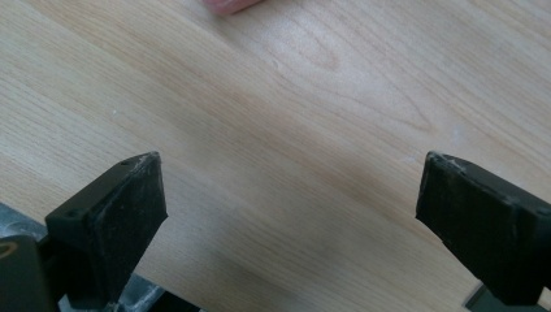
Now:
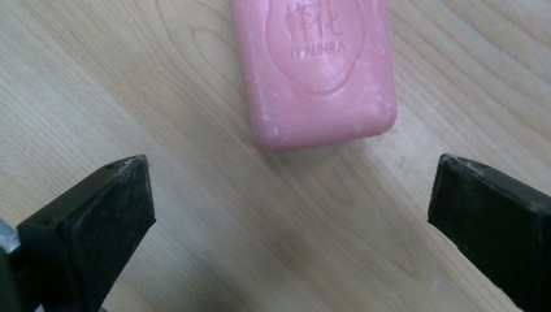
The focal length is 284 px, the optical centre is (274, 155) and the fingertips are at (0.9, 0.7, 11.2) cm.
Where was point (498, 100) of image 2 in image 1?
out of view
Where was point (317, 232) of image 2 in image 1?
[308, 107]
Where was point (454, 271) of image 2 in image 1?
[472, 113]
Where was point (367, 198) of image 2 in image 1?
[351, 52]
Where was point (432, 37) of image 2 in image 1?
out of view
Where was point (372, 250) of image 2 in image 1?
[373, 112]
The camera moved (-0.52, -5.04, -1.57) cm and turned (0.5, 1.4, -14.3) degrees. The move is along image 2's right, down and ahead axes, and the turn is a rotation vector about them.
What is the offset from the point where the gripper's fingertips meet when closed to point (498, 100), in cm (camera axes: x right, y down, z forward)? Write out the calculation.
Same point in image 1: out of view, so can't triangulate
Depth ~ 12.2 cm
Right of the camera = (x - centre x) * depth / focal length = (498 - 274) * 12.2 / 284 = 9.6 cm
Down from the camera = (y - centre y) * depth / focal length = (100 - 155) * 12.2 / 284 = -2.4 cm
Offset = (right, down, depth) - fingertips = (9.6, -2.4, 12.2) - (0.9, 0.7, 11.2) = (8.7, -3.1, 1.0) cm
Between the fingers? no
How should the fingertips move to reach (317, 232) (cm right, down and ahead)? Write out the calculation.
Same point in image 1: (308, 107)
Lens distortion: small
Corrected for the turn = (308, 107) rotated by (-0.5, -1.4, 14.3) degrees = (311, 119)
Parallax in y = 119 - 232 = -113 px
Pixels from centre = 119 - 155 = -36 px
Depth = (focal length * move down - pixels from centre * move ahead) / parallax = (284 * (-5.04) - (-36) * (-1.57)) / (-113) = (-1431.36 - 56.52) / (-113) = -1487.88 / (-113) = 13.2 cm
Right of the camera = (x - centre x) * depth / focal length = (317 - 274) * 13.2 / 284 = 2.0 cm
Down from the camera = (y - centre y) * depth / focal length = (232 - 155) * 13.2 / 284 = 3.6 cm
Offset = (right, down, depth) - fingertips = (2.0, 3.6, 13.2) - (0.9, 0.7, 11.2) = (1.1, 2.9, 2.0) cm
Between the fingers? no
